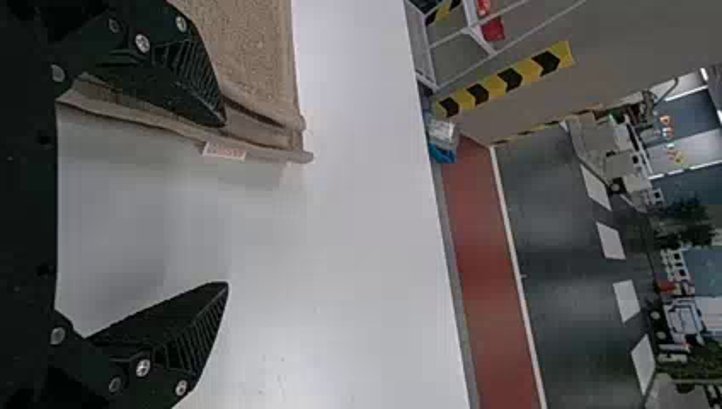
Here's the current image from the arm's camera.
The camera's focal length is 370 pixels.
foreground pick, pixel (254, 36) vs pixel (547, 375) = pixel (254, 36)
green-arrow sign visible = false
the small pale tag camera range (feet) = 0.8
